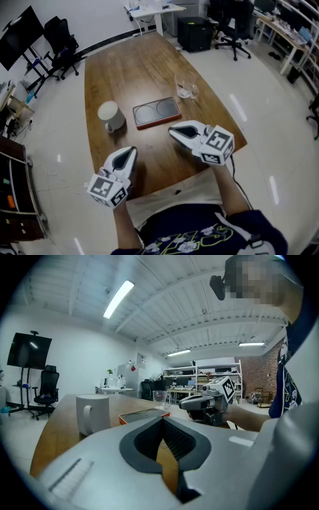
<question>Estimate the distance from the camera to pixel (138, 349).
A: 1.44 metres
B: 3.11 metres</question>
<answer>B</answer>
<question>Estimate the distance from the camera to pixel (229, 366).
A: 1.86 metres
B: 1.11 metres
C: 3.14 metres</question>
<answer>C</answer>
<question>Estimate the distance from the camera to pixel (106, 357).
A: 2.17 metres
B: 1.28 metres
C: 3.68 metres
D: 0.76 metres</question>
<answer>A</answer>
